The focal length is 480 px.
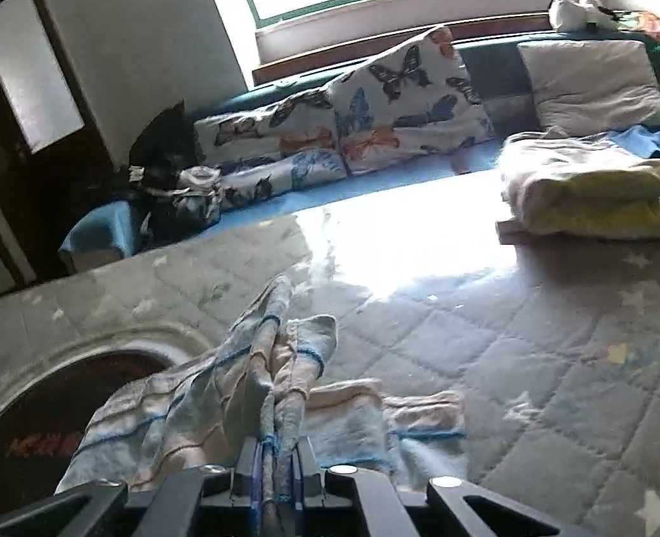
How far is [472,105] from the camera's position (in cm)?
173.8

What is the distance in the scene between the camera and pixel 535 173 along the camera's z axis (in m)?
0.377

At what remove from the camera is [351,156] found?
178.1cm

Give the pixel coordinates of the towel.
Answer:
[269,376]

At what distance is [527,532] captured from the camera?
7.0cm

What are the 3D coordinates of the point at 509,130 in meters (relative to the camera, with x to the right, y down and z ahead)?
(0.734, -0.574, 1.784)

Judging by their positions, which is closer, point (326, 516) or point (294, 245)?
point (326, 516)

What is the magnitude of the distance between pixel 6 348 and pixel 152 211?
46.72 inches

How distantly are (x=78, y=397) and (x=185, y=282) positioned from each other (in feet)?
0.588

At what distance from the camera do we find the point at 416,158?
1.734 metres

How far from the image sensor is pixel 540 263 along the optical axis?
352mm

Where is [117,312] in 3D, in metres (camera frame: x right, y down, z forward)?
(-0.232, 0.044, 0.483)

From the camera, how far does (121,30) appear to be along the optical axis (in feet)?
6.137

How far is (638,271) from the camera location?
0.309 m

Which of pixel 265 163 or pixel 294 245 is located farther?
pixel 265 163

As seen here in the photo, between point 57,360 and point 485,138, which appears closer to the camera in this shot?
point 57,360

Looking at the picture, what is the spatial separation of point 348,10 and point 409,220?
7.648 feet

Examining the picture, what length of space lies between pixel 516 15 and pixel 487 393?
2.381 m
